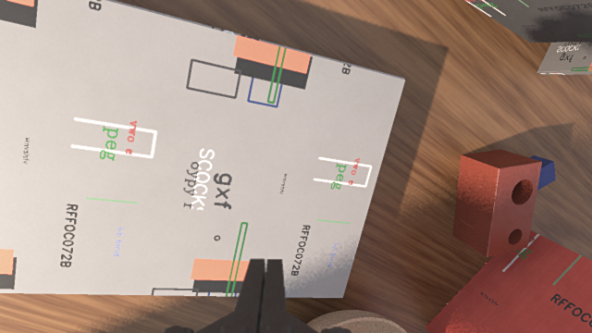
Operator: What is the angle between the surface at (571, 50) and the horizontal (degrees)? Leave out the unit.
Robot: 78
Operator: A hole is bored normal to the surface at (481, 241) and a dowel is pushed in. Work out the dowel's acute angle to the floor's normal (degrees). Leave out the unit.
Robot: 90
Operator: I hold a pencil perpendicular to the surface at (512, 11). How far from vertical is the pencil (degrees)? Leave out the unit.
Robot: 90
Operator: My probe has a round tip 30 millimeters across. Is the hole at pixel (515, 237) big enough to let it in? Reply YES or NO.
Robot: NO
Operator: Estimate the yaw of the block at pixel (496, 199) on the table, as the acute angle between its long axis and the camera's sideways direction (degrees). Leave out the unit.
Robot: 88
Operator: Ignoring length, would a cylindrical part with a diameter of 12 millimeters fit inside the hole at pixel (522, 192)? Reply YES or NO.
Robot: YES
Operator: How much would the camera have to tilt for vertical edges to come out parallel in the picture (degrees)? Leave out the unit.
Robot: 65
